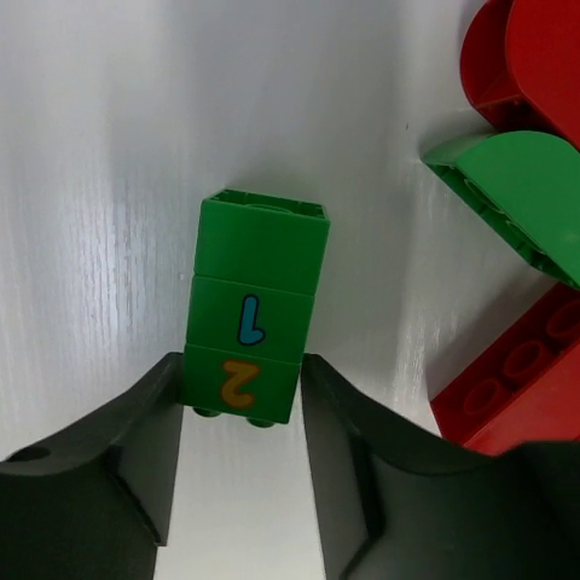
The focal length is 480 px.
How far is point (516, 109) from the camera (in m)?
0.110
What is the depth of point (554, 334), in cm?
12.9
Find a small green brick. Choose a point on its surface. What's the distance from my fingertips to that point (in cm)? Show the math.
Where the fingertips would meet: at (241, 365), depth ≈ 14.9 cm
Small green brick: at (219, 323), depth ≈ 12.5 cm
Forward = object depth - fingertip depth = 12.5 - 14.9 = -2.4 cm
Right of the fingertips ≈ -0.5 cm
Down from the fingertips ≈ -1.4 cm
Straight-line distance = sqrt(forward^2 + right^2 + down^2) = sqrt((-2.4)^2 + (-0.5)^2 + (-1.4)^2) = 2.8 cm
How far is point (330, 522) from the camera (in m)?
0.093
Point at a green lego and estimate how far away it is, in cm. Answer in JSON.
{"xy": [527, 181], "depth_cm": 10.6}
